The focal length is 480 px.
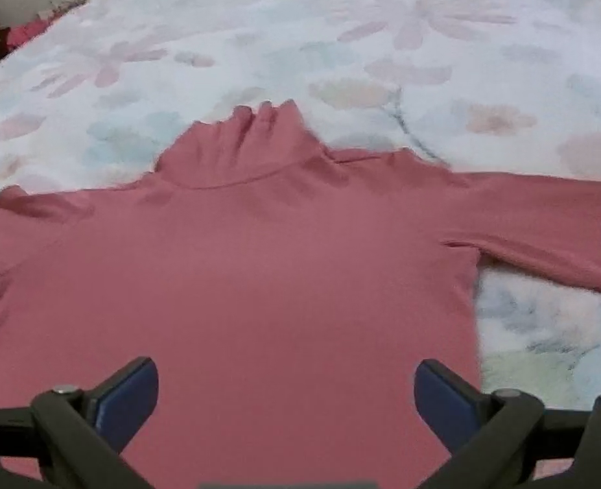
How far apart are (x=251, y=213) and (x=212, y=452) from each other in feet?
0.71

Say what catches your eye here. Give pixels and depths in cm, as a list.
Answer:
- floral bed cover (358,27): 75.2 cm

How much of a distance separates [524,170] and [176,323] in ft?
1.05

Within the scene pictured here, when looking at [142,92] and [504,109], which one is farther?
[142,92]

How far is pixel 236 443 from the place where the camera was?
23.9 cm

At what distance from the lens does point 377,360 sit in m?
0.27

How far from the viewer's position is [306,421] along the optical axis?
246mm

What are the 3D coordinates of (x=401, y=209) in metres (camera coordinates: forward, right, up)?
(0.380, 0.080, 0.028)

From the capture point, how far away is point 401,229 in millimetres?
357

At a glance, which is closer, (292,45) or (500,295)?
(500,295)

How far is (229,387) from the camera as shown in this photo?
0.27 metres

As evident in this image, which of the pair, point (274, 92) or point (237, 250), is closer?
point (237, 250)

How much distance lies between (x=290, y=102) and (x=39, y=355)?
36.9 cm

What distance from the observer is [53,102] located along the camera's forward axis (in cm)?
75.2

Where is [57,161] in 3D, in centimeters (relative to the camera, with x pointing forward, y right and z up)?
(56.0, -30.9, 10.7)

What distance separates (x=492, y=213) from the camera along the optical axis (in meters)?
0.36

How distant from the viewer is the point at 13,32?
1.99 m

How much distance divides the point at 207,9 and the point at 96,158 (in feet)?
2.23
